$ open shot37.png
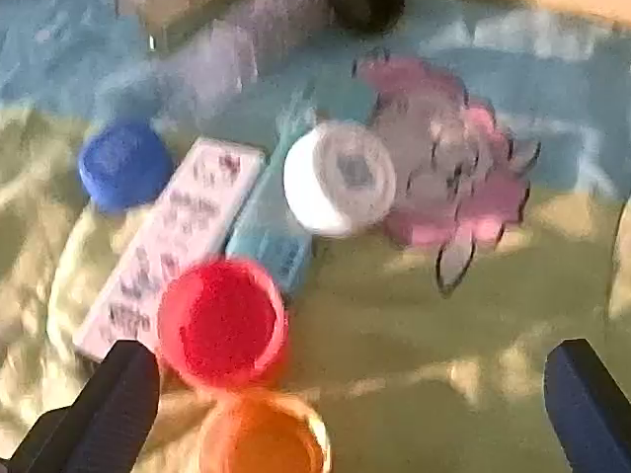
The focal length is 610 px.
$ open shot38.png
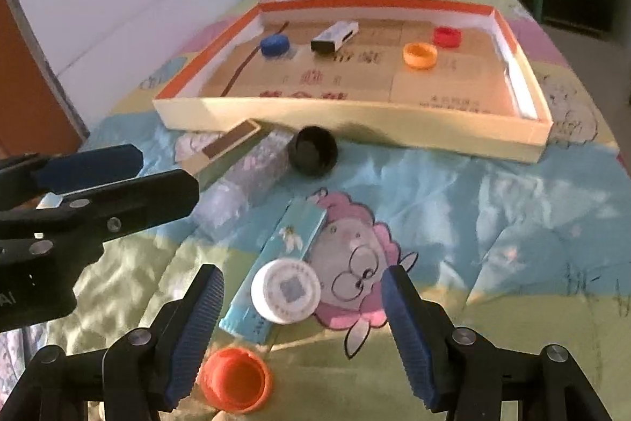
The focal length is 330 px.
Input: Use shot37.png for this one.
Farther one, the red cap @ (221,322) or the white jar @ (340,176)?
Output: the white jar
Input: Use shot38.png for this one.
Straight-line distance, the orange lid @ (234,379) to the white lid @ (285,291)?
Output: 48 mm
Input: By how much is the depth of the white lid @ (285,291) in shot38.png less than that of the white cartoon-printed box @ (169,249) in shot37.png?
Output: 22 mm
